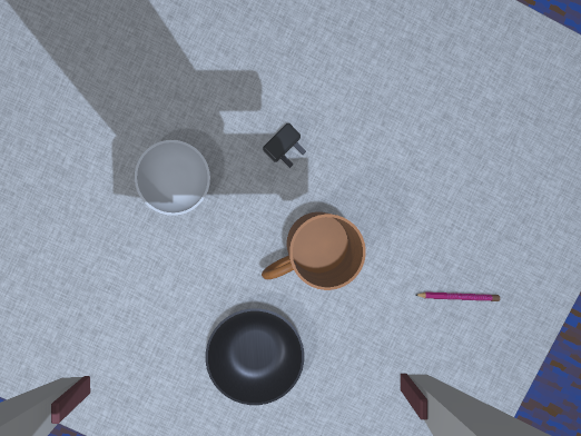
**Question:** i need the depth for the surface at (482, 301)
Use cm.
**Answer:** 48.5 cm

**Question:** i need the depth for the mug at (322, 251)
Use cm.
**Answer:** 46.8 cm

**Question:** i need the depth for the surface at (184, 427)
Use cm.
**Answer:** 47.4 cm

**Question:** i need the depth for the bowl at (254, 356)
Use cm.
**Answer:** 47.0 cm

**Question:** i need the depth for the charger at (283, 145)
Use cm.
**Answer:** 44.0 cm

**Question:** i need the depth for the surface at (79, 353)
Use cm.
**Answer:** 46.3 cm

